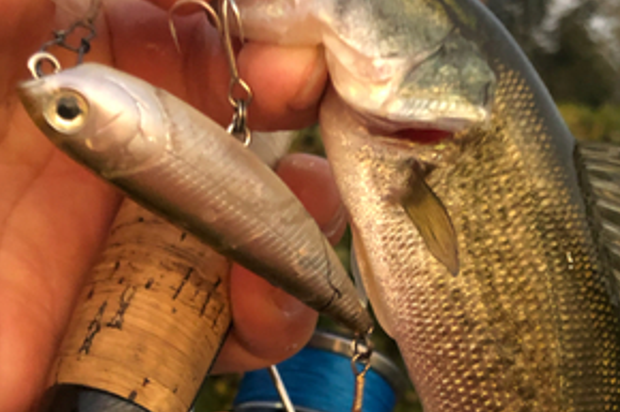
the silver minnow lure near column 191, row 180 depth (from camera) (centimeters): 14
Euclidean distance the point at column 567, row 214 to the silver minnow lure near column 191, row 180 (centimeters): 10
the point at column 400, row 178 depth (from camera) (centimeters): 19
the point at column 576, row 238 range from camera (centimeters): 21
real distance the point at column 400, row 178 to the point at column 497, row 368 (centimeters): 5
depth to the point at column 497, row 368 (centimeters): 21
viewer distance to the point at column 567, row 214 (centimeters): 21
